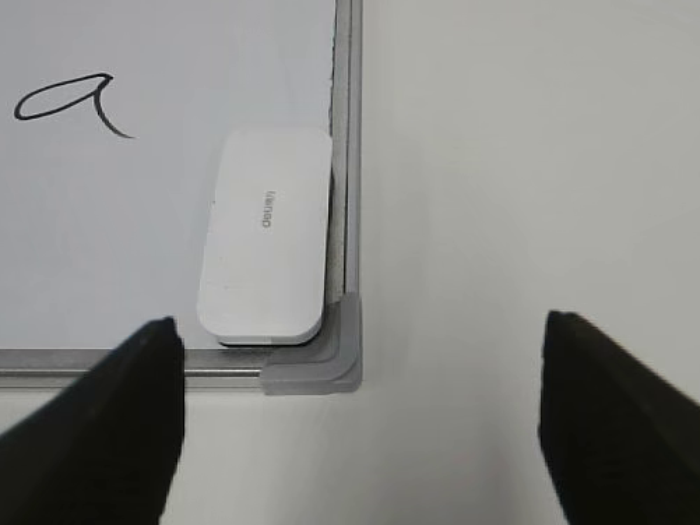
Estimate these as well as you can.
Please tell me the depth of the point at (x=21, y=186) as seen from the camera. A rough figure will do. Don't use digits.

Sixteen inches

Which one is farther, camera-wise: the point at (x=370, y=69) or the point at (x=238, y=338)?

The point at (x=370, y=69)

Could you figure out which of the point at (x=60, y=97) and the point at (x=611, y=326) is farther away?

The point at (x=60, y=97)

Pick the farther one: the point at (x=496, y=243) or the point at (x=362, y=506).

The point at (x=496, y=243)

how far away is the point at (x=60, y=97) from the point at (x=21, y=186)
A rough figure will do. Don't use digits.

Three inches

